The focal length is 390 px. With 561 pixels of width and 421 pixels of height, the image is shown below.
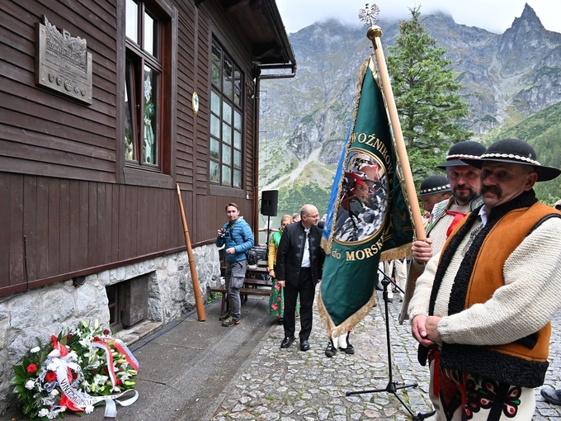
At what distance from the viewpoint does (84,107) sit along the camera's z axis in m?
4.16

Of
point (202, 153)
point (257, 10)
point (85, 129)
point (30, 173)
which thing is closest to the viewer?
point (30, 173)

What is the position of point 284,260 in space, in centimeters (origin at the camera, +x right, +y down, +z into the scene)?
(5, 71, 554)

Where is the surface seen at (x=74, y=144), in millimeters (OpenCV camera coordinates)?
(-2128, -686, 3987)

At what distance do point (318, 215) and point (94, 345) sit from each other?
10.8ft

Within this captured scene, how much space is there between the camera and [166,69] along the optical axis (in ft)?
19.8

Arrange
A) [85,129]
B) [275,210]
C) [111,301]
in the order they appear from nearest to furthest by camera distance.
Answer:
[85,129]
[111,301]
[275,210]

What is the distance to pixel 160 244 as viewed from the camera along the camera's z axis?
5864 millimetres

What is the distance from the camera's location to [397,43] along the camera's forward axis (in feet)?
76.0

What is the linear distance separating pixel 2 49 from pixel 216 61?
5.44m

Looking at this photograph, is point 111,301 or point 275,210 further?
point 275,210

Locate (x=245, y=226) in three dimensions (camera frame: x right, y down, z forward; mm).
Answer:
(-592, 270, 6561)

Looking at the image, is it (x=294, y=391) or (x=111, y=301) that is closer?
(x=294, y=391)

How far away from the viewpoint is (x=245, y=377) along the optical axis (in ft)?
13.9

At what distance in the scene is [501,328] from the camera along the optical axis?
159 cm

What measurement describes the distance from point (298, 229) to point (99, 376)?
3021 mm

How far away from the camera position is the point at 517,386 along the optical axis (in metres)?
1.75

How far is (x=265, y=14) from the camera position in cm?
885

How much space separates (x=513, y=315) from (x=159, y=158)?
544 centimetres

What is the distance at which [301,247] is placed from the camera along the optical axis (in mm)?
5467

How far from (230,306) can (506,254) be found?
17.0 feet

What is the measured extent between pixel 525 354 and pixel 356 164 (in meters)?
1.59
